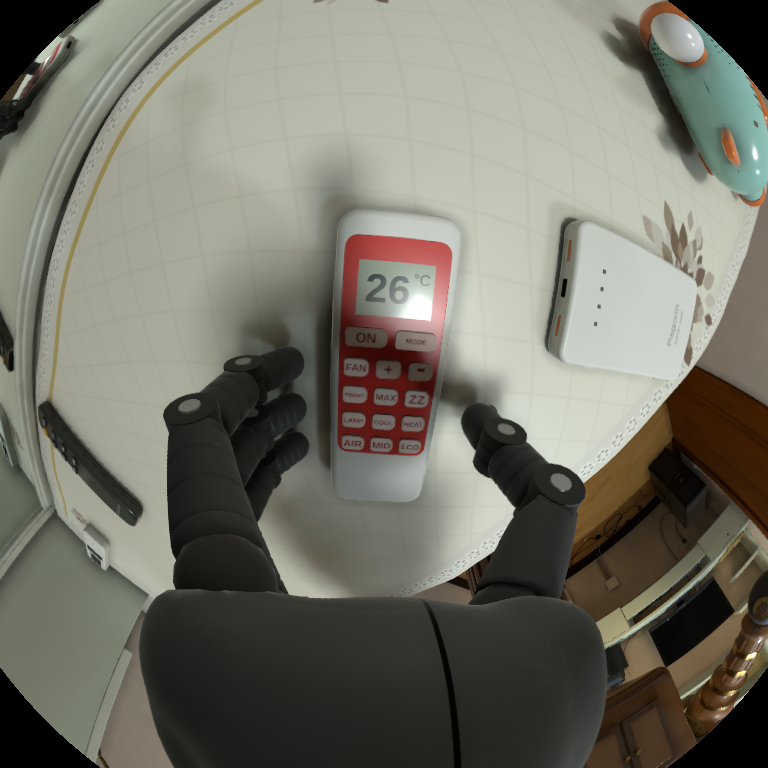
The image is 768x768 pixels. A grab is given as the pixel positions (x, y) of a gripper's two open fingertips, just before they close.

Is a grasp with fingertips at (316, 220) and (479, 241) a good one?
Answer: No

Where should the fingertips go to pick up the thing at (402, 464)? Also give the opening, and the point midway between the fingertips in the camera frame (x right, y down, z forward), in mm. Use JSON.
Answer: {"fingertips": [[310, 366], [459, 377]], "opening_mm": 72, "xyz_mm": [1, -6, 135]}

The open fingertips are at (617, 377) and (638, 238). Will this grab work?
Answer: Yes

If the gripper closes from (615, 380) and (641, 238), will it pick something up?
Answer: Yes

